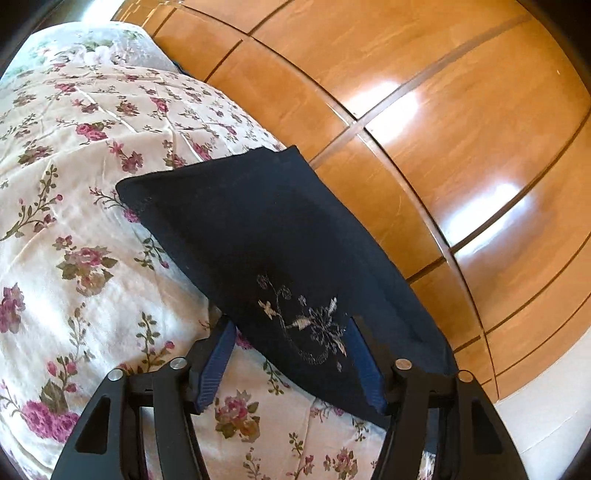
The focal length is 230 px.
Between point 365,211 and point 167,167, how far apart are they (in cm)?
44.9

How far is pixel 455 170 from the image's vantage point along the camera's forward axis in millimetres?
393

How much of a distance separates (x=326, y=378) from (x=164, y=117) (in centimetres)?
28.3

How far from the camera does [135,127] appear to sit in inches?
5.36

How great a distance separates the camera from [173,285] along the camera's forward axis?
10.3 cm

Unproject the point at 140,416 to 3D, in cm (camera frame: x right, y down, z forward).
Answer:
(-5.8, 6.2, 5.6)

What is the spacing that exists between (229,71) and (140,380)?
634 mm

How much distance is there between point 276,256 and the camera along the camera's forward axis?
176 mm

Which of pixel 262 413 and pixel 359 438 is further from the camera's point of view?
pixel 359 438

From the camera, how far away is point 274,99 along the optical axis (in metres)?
0.435

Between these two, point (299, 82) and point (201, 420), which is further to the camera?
point (299, 82)

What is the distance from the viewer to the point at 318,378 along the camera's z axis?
0.134 m

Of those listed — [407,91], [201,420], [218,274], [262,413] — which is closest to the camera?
[201,420]

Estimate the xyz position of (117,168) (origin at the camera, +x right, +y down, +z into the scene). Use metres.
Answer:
(-0.108, -0.054, 0.103)

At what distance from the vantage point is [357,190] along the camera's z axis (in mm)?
487

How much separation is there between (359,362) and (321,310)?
9.0 cm

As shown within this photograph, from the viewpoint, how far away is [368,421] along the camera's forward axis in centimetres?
14.4
